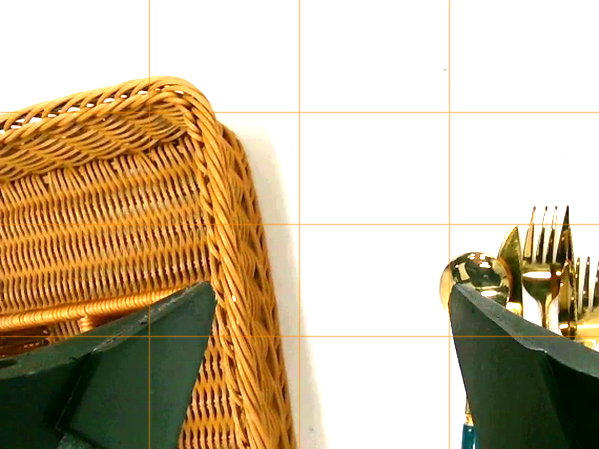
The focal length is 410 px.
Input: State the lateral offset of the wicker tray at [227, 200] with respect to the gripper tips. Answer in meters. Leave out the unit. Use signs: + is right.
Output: -0.059
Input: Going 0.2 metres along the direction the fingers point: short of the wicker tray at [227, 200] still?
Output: no
